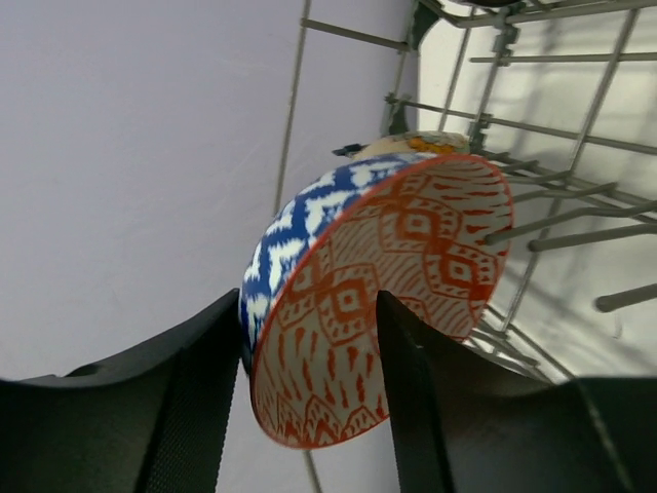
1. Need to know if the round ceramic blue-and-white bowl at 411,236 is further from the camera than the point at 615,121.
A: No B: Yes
A
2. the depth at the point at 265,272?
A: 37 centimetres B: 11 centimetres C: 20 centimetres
B
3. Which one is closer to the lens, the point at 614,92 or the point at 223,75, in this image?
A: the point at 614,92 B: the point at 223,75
A
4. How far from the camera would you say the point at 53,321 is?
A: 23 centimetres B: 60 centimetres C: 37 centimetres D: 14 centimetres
C
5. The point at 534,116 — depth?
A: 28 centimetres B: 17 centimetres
A
